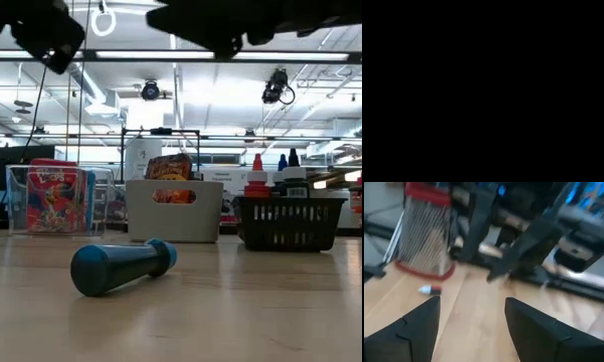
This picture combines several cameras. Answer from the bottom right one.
the red-framed grater seen at (425, 239) L/R of the jaws = left
the red-framed grater seen at (425, 239) forward distance from tips along the tool axis = 31.7cm
